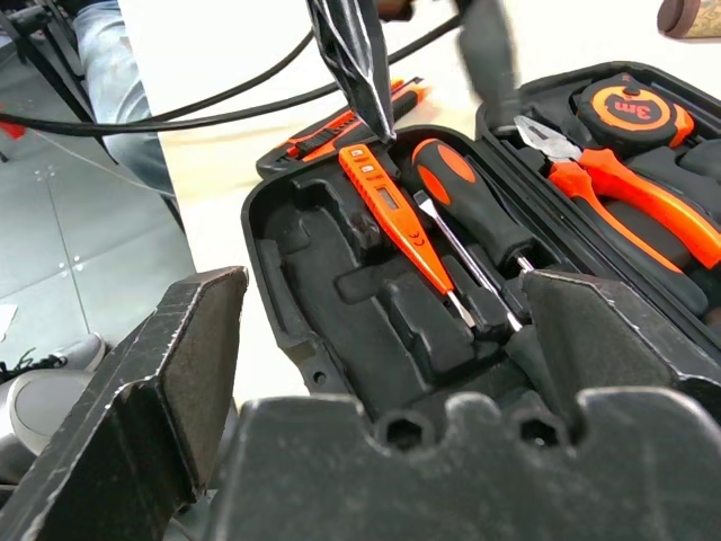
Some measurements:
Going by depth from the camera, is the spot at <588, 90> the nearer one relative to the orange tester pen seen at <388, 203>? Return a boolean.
false
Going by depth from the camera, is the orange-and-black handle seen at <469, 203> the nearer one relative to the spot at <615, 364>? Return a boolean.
false
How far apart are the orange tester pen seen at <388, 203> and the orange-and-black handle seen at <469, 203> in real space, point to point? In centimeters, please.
4.2 centimeters
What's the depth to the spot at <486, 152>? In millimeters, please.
255 millimeters
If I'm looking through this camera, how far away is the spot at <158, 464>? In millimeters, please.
60 millimeters
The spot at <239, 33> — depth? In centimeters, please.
41.3 centimeters
